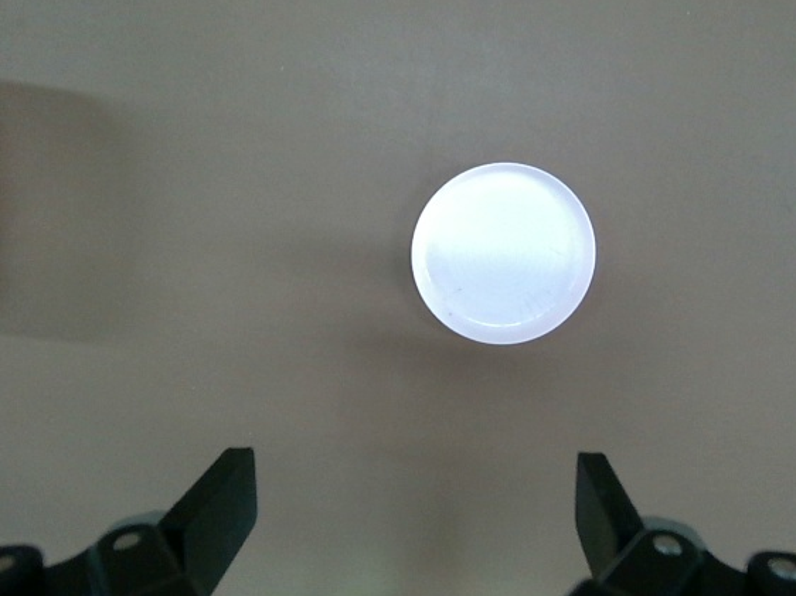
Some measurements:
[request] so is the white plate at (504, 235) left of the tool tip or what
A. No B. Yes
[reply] A
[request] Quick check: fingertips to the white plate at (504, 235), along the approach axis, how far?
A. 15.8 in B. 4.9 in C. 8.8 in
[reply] A
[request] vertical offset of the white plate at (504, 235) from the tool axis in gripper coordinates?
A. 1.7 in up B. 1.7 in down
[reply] A
